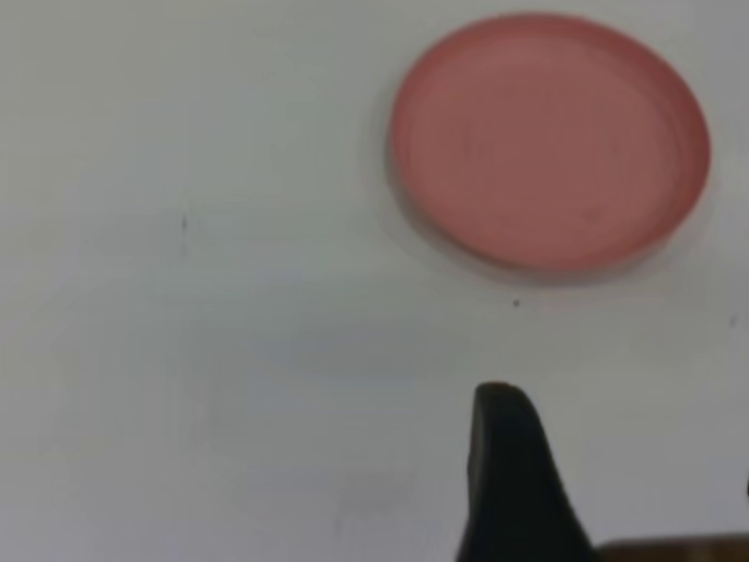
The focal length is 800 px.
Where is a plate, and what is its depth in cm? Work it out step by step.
Location: (549, 141)
Opposite edges: (390, 142), (710, 142)
Size in pixels = 710 − 390 = 320 px
Physical size ≈ 19.7 cm
Distance = focal length × physical size ÷ size in pixels = 800 × 19.7 ÷ 320 = 49.2 cm
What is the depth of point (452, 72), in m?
0.541
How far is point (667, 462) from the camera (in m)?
0.420
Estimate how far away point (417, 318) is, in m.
0.463
